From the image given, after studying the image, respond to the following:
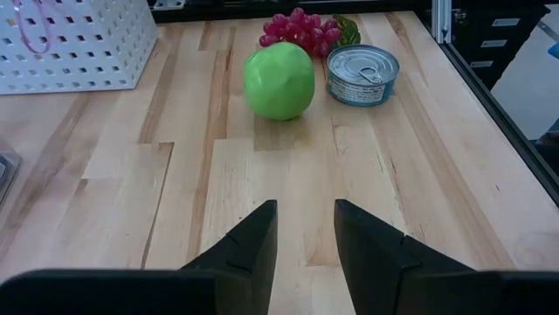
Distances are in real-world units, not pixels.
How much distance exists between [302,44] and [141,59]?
0.739ft

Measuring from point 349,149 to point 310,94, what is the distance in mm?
71

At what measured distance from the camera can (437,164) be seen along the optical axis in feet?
0.932

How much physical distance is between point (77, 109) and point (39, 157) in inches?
2.98

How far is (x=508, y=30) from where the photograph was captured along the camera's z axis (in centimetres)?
50.9

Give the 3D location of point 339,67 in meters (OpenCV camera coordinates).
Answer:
(0.069, -0.111, 0.340)

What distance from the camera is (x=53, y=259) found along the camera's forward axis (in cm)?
23.3

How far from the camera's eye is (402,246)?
0.068 meters

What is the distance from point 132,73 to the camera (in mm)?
365

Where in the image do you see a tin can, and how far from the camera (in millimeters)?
(362, 73), 332 millimeters

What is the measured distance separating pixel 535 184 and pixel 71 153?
473 mm

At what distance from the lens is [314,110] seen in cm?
33.7

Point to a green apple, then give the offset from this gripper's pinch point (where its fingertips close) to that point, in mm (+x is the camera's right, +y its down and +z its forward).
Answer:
[279, 80], offset (-12, -96, 166)

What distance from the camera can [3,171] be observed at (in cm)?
28.1

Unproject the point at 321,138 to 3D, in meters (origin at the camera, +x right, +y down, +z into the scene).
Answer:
(0.043, -0.023, 0.309)

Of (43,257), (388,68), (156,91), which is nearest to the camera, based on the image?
(43,257)

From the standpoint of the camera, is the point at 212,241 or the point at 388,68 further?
the point at 388,68

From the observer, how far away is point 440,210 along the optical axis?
0.252 m

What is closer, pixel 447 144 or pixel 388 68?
pixel 447 144
